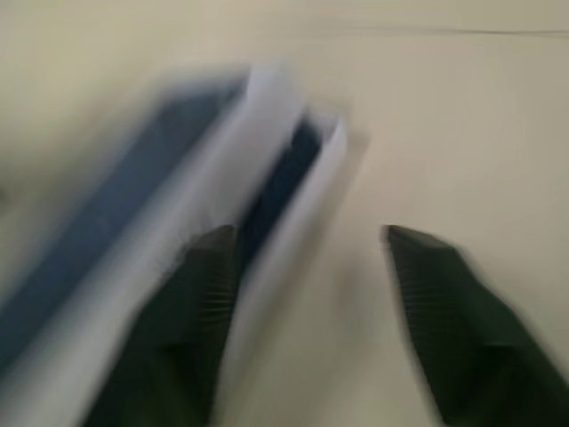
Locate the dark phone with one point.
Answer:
[282, 173]

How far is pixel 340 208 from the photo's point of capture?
0.482 ft

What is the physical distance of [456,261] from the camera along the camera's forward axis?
0.240ft

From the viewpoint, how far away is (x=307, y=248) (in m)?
0.139

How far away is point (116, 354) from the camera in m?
0.063

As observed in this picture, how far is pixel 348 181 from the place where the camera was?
154 millimetres

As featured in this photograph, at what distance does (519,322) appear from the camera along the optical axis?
6.3cm

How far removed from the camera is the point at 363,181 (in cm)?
15.2

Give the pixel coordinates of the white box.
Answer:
(328, 165)

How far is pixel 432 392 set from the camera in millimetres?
76
